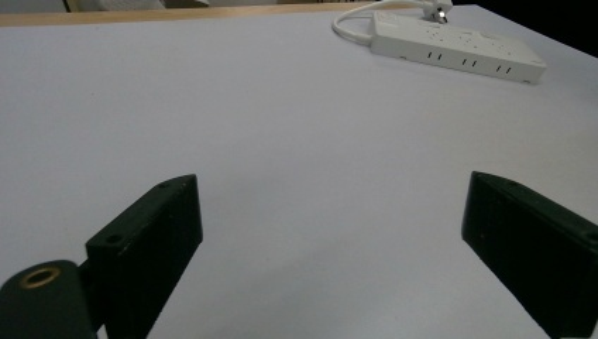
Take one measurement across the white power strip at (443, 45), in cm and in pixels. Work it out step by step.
Physical size ≈ 21.7 cm
Endpoints: (370, 30), (545, 67)
Size in pixels = √((545 − 370)² + (67 − 30)²) = 179 px
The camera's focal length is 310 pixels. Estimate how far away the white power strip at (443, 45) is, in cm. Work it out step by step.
Depth = focal length × physical size ÷ size in pixels = 310 × 21.7 ÷ 179 = 37.6 cm
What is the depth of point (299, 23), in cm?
42.1
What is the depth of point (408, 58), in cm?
38.2
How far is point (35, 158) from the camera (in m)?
0.20
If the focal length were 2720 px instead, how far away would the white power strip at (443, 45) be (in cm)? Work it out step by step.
Depth = focal length × physical size ÷ size in pixels = 2720 × 21.7 ÷ 179 = 329.7 cm
